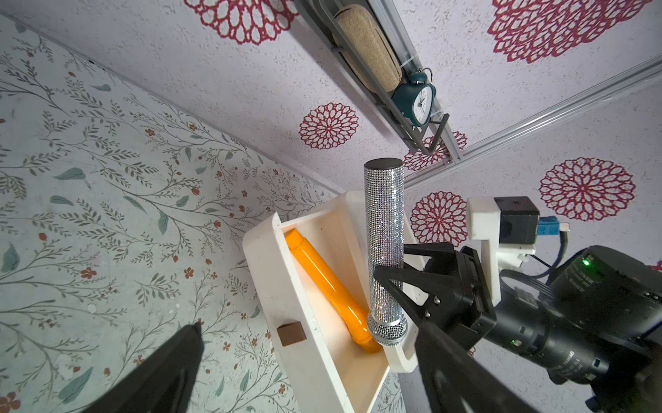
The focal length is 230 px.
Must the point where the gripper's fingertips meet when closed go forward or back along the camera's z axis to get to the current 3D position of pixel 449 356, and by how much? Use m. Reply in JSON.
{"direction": "back", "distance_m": 0.021}

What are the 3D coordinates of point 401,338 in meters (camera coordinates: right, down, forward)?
(0.103, 0.150, 0.276)

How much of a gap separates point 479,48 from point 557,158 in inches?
17.47

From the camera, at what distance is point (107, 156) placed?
0.360m

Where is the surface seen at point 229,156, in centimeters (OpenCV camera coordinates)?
(-19.9, -10.5, 54.0)

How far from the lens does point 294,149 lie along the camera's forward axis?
69.0 centimetres

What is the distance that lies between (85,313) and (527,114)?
1090 mm

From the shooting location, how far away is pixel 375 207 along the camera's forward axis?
24.1 centimetres

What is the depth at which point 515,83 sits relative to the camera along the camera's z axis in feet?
1.953

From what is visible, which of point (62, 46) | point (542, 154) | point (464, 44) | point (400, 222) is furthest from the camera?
point (542, 154)

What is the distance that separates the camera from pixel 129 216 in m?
0.356

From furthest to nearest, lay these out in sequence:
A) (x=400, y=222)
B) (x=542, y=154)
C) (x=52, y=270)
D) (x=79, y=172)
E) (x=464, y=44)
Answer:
(x=542, y=154) > (x=464, y=44) > (x=79, y=172) > (x=52, y=270) > (x=400, y=222)

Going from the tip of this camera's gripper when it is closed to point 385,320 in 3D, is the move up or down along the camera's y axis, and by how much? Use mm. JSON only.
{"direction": "down", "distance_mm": 76}

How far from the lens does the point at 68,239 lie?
0.977ft

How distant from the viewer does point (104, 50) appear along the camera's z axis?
39.7 cm

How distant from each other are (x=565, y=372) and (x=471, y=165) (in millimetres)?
760

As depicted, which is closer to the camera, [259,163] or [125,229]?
[125,229]

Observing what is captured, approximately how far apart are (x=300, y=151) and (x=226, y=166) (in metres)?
0.244

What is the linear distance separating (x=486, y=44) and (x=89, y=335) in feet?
2.694

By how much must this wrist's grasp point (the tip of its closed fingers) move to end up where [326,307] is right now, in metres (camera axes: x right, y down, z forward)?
(0.018, 0.106, 0.281)

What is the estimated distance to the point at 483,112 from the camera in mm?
667

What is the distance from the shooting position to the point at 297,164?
73.4 centimetres

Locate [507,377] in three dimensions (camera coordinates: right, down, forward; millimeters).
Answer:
(518, 437, 622)

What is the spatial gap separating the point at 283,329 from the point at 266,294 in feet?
0.155

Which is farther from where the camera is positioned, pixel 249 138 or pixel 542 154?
pixel 542 154

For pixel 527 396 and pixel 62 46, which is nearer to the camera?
pixel 62 46

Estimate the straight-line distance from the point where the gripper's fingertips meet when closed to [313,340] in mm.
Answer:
193
